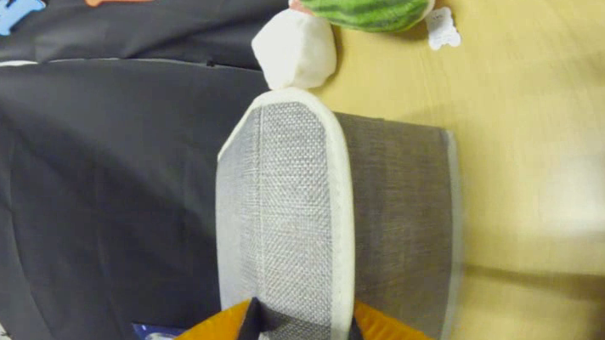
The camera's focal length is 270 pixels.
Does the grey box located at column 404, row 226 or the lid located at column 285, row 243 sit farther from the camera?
The grey box.

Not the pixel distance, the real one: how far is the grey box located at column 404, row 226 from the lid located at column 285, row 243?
Roughly 8 centimeters.

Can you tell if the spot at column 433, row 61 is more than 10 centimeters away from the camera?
Yes.

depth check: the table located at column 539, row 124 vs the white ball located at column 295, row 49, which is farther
The white ball.

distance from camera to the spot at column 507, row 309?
Roughly 14 centimeters.

